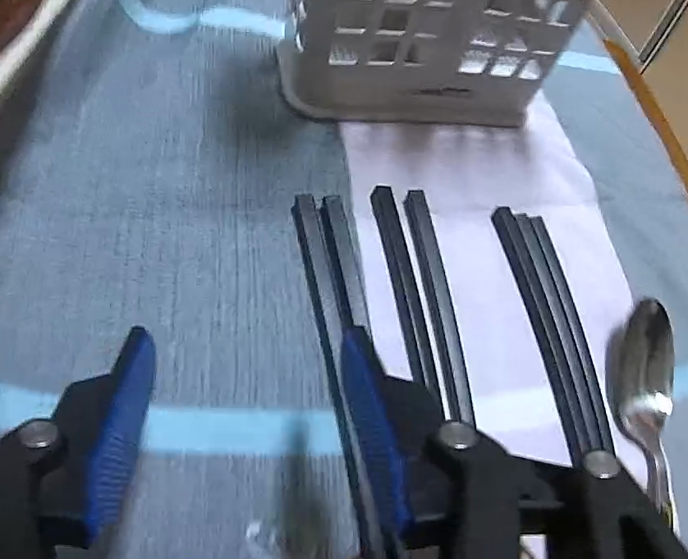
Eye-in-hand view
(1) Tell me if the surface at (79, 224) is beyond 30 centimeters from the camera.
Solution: No
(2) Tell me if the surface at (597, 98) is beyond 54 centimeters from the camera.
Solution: No
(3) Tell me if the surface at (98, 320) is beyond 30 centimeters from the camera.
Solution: No
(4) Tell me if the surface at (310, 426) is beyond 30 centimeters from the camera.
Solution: No
